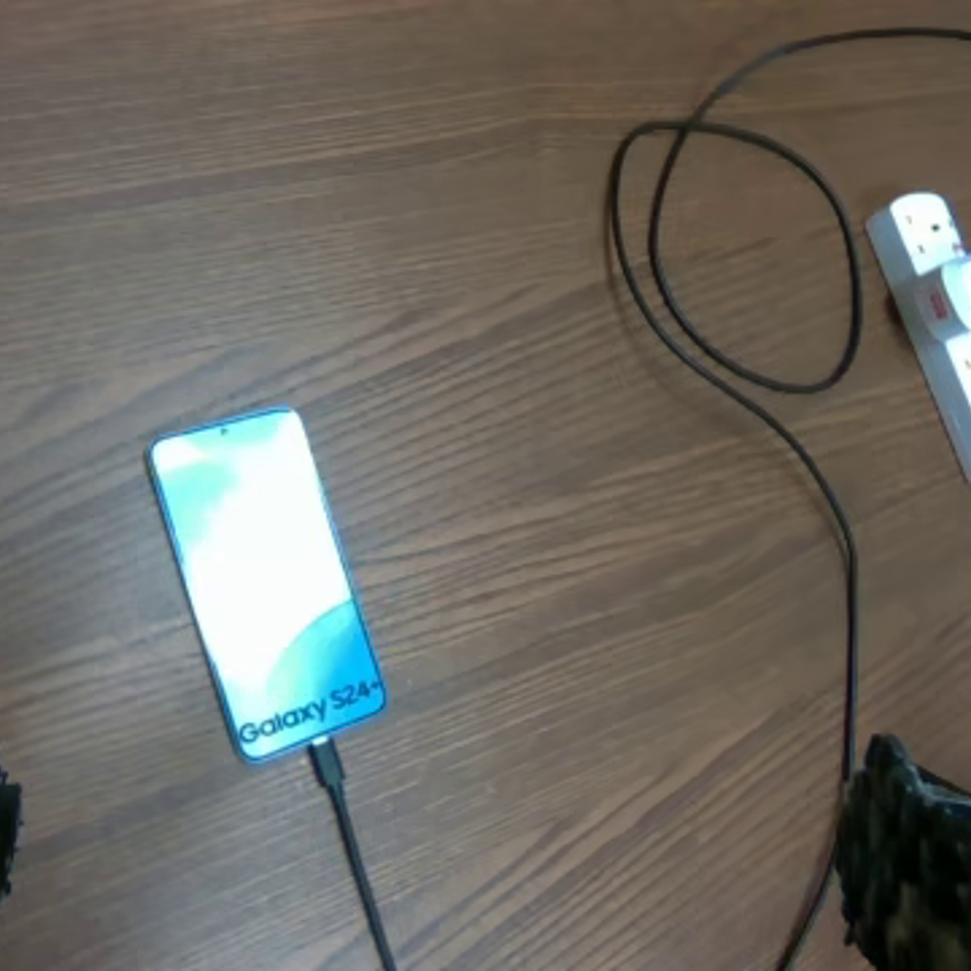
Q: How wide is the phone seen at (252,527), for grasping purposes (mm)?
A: About 75 millimeters
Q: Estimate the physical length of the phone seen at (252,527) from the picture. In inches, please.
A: About 6.1 inches
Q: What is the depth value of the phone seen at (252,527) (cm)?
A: About 42.0 centimeters
